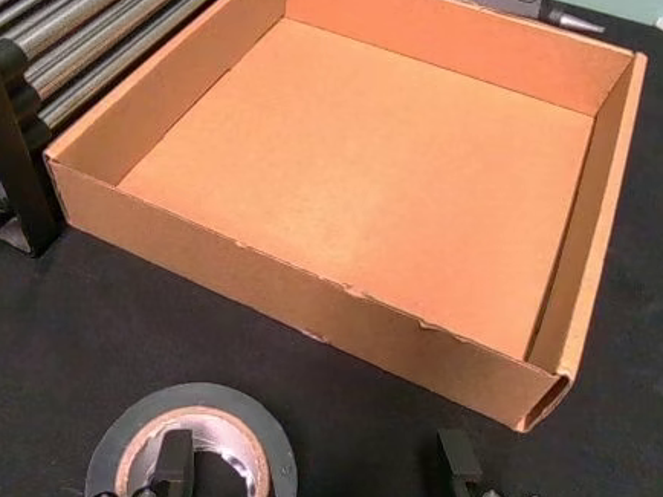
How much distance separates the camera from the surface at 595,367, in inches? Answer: 9 in
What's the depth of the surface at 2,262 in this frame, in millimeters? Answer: 235 mm
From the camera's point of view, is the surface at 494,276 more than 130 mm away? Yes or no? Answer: Yes
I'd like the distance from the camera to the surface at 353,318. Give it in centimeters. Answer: 21 cm
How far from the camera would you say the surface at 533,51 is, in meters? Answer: 0.32 m
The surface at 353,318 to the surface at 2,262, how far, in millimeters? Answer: 145 mm
